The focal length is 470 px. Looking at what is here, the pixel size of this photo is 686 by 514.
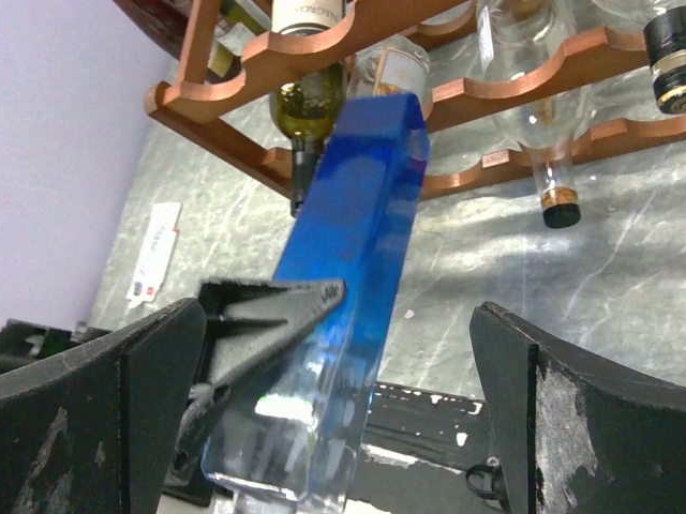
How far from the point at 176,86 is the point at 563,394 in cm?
37.3

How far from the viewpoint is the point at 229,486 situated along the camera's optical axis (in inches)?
8.63

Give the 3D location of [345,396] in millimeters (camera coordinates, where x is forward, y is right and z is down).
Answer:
(233, 1, 70)

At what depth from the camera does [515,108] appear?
0.390m

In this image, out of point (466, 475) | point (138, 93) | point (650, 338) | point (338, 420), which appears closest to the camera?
point (338, 420)

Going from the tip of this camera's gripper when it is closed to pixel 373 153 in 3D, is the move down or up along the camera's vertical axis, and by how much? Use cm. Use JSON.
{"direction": "up", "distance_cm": 8.6}

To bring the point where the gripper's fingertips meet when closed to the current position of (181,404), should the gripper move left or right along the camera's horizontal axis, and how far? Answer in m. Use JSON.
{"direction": "left", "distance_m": 0.044}

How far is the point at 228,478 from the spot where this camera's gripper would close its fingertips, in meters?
0.119

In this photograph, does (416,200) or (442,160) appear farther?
(442,160)

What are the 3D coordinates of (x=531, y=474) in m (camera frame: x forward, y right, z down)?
(0.100, 0.041, 0.047)

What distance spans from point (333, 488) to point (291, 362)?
6.4cm

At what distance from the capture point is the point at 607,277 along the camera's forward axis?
1.259 ft

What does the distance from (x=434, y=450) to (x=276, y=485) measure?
0.837 feet

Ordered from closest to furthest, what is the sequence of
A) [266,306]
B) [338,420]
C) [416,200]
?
1. [338,420]
2. [266,306]
3. [416,200]

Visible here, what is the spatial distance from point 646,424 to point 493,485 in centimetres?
24.5

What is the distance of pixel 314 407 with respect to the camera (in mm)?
218

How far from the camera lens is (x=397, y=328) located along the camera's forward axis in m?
0.487

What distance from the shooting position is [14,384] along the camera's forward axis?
82 mm

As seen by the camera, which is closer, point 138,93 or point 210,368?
point 210,368

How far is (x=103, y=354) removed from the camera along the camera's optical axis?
97 millimetres

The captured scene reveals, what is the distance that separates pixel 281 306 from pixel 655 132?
13.55 inches

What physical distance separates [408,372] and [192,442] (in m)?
0.288

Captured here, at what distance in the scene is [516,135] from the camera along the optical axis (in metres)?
0.412

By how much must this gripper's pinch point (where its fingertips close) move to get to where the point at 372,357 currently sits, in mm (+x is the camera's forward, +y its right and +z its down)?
(112, 19, 38)

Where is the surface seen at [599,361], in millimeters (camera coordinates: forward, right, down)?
(92, 52, 21)

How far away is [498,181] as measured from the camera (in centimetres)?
46.2

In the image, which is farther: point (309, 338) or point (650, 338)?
point (650, 338)
